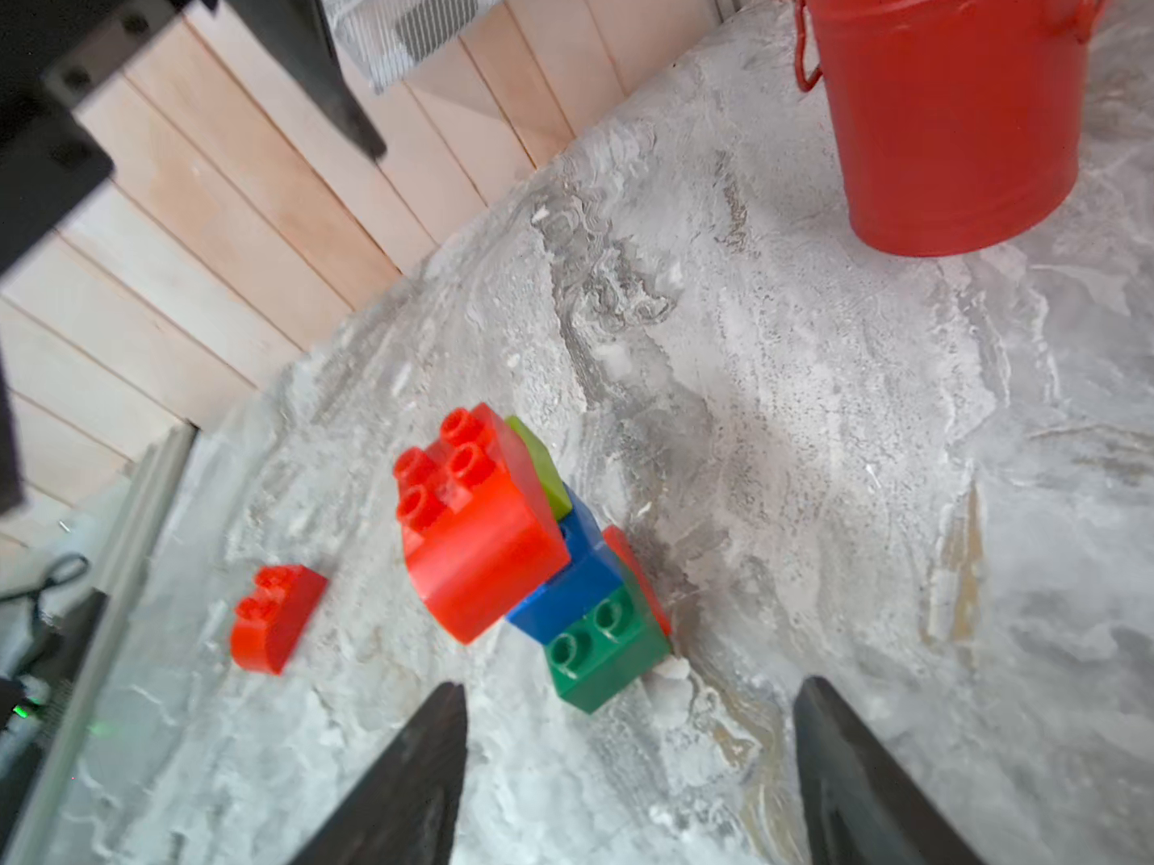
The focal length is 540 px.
> If a robot that mixes up left and right were told to grab the one on the right in this view, which of the green brick at (614, 643) or the lego at (275, 609) would it grab?
the lego
> Turn the picture upside down. Is the green brick at (614, 643) now to the right or left of the lego at (275, 609)?
left
